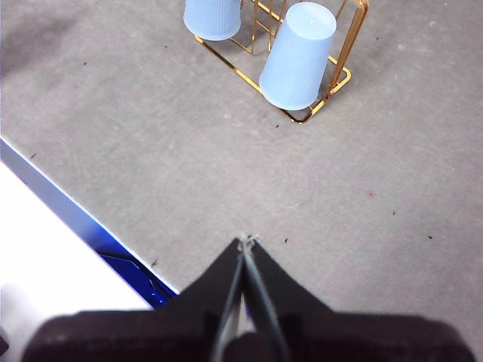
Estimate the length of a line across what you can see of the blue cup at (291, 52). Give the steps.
Real size ≈ 6.5 cm
Opposite edges: (273, 45), (325, 66)
Size in pixels = √((325 − 273)² + (66 − 45)²) = 56 px
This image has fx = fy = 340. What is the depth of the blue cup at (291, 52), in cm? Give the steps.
Depth = focal length × real size / size in pixels = 340 × 6.5 / 56 = 39.5 cm
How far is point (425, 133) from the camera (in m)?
0.49
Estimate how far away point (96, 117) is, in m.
0.47
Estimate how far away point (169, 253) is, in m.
0.41
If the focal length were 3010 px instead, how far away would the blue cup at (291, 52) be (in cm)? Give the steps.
Depth = focal length × real size / size in pixels = 3010 × 6.5 / 56 = 349.4 cm
